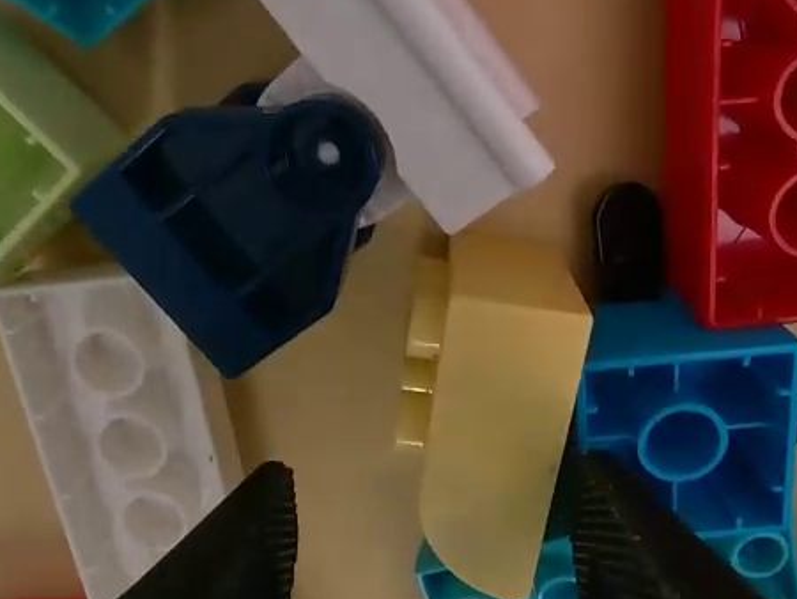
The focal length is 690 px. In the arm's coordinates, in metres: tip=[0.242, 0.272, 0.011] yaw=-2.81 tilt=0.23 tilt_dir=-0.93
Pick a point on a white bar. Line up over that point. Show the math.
White bar: pixel (358, 9)
Where the gripper would land: (434, 455)
Gap right in the picture ~ -0.008 m
Gap up in the picture ~ 0.064 m
Picture right, in the arm's axes = (cos(yaw), sin(yaw)) = (cos(-2.81), sin(-2.81)) = (-0.946, -0.326)
Picture up, in the arm's axes = (-sin(yaw), cos(yaw)) = (0.326, -0.946)
Move = gap right * picture right + gap up * picture up = -0.008 * (-0.946, -0.326) + 0.064 * (0.326, -0.946) = (0.028, -0.058) m
New position = tip + move = (0.242, 0.272) + (0.028, -0.058) = (0.270, 0.214) m
Length of the move = sqrt(0.028**2 + (-0.058)**2) = 0.064 m
Lined up before moving (within 0.02 m)? 0.064 >= 0.02, so no
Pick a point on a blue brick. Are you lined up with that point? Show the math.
Blue brick: pixel (686, 435)
Where the gripper would land: (434, 455)
Gap right in the picture ~ 0.040 m
Gap up in the picture ~ -0.001 m
Picture right, in the arm's axes = (cos(yaw), sin(yaw)) = (cos(-2.81), sin(-2.81)) = (-0.946, -0.326)
Picture up, in the arm's axes = (-sin(yaw), cos(yaw)) = (0.326, -0.946)
Move = gap right * picture right + gap up * picture up = 0.040 * (-0.946, -0.326) + (-0.001) * (0.326, -0.946) = (-0.038, -0.012) m
New position = tip + move = (0.242, 0.272) + (-0.038, -0.012) = (0.204, 0.260) m
Length of the move = sqrt((-0.038)**2 + (-0.012)**2) = 0.040 m
Lined up (within 0.02 m)? 0.040 >= 0.02, so no
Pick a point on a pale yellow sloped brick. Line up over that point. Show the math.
Pale yellow sloped brick: pixel (510, 387)
Where the gripper would land: (434, 455)
Gap right in the picture ~ 0.012 m
Gap up in the picture ~ 0.012 m
Picture right, in the arm's axes = (cos(yaw), sin(yaw)) = (cos(-2.81), sin(-2.81)) = (-0.946, -0.326)
Picture up, in the arm's axes = (-sin(yaw), cos(yaw)) = (0.326, -0.946)
Move = gap right * picture right + gap up * picture up = 0.012 * (-0.946, -0.326) + 0.012 * (0.326, -0.946) = (-0.007, -0.015) m
New position = tip + move = (0.242, 0.272) + (-0.007, -0.015) = (0.235, 0.257) m
Length of the move = sqrt((-0.007)**2 + (-0.015)**2) = 0.017 m
Lined up before moving (within 0.02 m)? 0.017 < 0.02, so yes
